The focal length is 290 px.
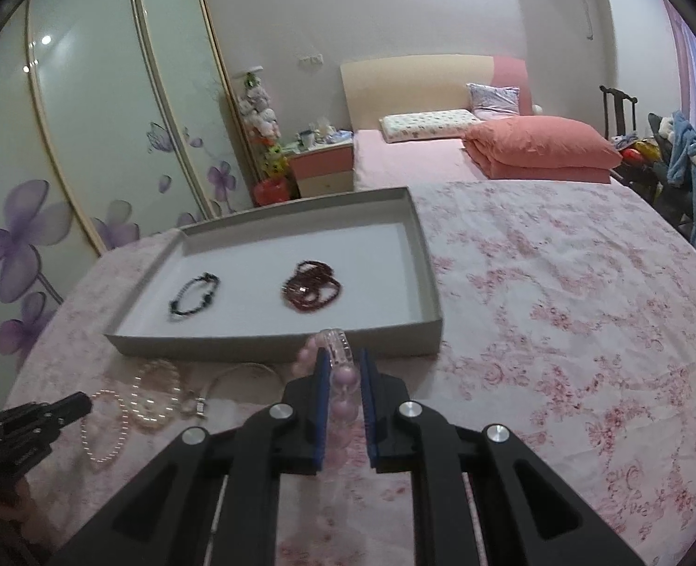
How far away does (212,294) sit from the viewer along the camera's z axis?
280mm

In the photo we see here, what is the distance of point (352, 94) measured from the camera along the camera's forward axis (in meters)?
1.788

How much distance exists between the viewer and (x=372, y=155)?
1502 millimetres

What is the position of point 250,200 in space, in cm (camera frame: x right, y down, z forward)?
(-79.0, -67.6, 217.8)

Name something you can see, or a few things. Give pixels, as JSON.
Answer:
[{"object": "pink bead bracelet", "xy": [344, 376]}]

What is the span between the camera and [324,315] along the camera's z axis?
234 millimetres

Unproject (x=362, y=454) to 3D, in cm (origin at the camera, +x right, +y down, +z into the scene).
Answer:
(0.9, 9.9, 14.4)

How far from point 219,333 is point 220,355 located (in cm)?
4.3

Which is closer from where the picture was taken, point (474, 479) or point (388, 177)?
point (474, 479)

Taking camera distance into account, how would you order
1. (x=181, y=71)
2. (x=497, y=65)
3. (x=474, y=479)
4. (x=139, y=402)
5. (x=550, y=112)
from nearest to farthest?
(x=474, y=479), (x=139, y=402), (x=181, y=71), (x=497, y=65), (x=550, y=112)

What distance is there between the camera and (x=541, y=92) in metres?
1.584

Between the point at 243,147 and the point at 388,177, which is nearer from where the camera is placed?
the point at 388,177

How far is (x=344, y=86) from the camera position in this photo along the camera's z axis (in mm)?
1754

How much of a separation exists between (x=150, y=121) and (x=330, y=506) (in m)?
1.686

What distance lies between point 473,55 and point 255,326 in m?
2.403

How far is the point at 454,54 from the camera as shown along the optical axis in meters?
1.523

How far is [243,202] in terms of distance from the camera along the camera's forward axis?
2049mm

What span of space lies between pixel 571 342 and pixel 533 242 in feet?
0.423
